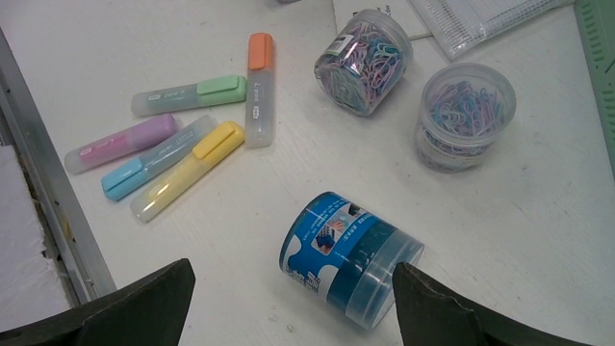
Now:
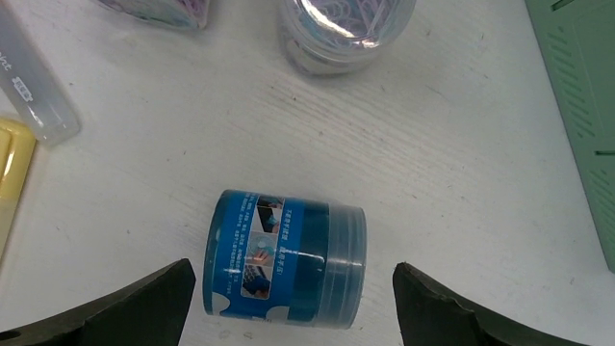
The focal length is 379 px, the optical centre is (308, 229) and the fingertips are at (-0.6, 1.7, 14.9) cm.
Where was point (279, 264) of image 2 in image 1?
[347, 234]
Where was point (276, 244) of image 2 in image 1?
[352, 222]
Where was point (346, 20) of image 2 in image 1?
[460, 127]
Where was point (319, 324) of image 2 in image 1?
[350, 310]
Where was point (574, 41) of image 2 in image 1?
out of view
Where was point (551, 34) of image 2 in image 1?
out of view
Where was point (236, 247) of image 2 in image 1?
[325, 212]
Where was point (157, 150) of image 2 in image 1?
[304, 173]
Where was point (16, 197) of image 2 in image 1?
[212, 165]
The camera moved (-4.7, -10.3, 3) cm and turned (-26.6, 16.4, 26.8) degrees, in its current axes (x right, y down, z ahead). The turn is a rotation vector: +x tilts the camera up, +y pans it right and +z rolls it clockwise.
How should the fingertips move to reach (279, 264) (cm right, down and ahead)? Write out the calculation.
Match in image 1: (347, 234)
Lens distortion: small
With the camera's turn undone = (347, 234) rotated by (26.6, -16.4, -26.8) degrees = (190, 56)
Shift in y = 56 - 264 = -208 px
Pixels from centre = 56 - 229 = -173 px
Depth = (focal length * move down - pixels from centre * move ahead) / shift = (379 * (-10.3) - (-173) * 3) / (-208) = (-3903.7 - (-519)) / (-208) = -3384.7 / (-208) = 16.3 cm
Right of the camera = (x - centre x) * depth / focal length = (279 - 308) * 16.3 / 379 = -1.2 cm
Down from the camera = (y - centre y) * depth / focal length = (264 - 229) * 16.3 / 379 = 1.5 cm
Offset = (right, down, depth) - fingertips = (-1.2, 1.5, 16.3) - (-0.6, 1.7, 14.9) = (-0.6, -0.2, 1.4) cm
Between the fingers? maybe
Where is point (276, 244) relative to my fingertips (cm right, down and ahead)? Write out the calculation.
Match in image 1: (352, 222)
Lens distortion: small
With the camera's turn undone = (352, 222) rotated by (26.6, -16.4, -26.8) degrees = (188, 40)
Shift in y = 40 - 244 = -204 px
Pixels from centre = 40 - 229 = -189 px
Depth = (focal length * move down - pixels from centre * move ahead) / shift = (379 * (-10.3) - (-189) * 3) / (-204) = (-3903.7 - (-567)) / (-204) = -3336.7 / (-204) = 16.4 cm
Right of the camera = (x - centre x) * depth / focal length = (276 - 308) * 16.4 / 379 = -1.4 cm
Down from the camera = (y - centre y) * depth / focal length = (244 - 229) * 16.4 / 379 = 0.6 cm
Offset = (right, down, depth) - fingertips = (-1.4, 0.6, 16.4) - (-0.6, 1.7, 14.9) = (-0.8, -1.1, 1.5) cm
Between the fingers? no
